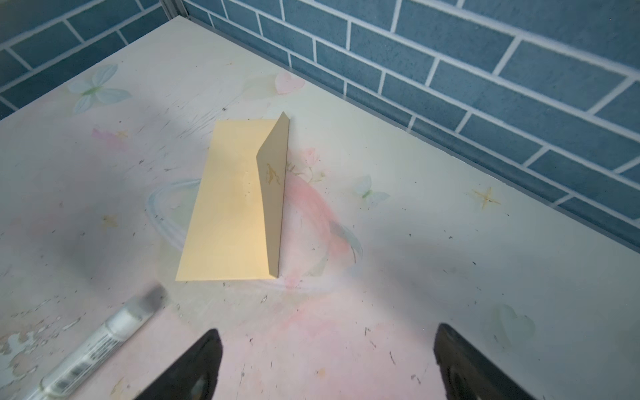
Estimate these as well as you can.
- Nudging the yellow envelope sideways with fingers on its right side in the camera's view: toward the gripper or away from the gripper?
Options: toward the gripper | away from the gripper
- away from the gripper
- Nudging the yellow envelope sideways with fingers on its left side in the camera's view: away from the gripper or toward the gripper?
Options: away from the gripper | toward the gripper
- toward the gripper
